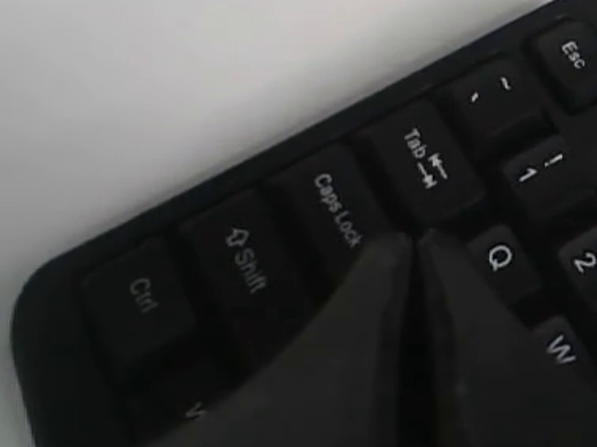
the keyboard at [556, 142] camera range ... 6 inches
the keyboard at [556, 142] lateral offset from the jaws ... 1 inch right
Own-frame vertical end effector shift toward the keyboard at [556, 142] ... Up
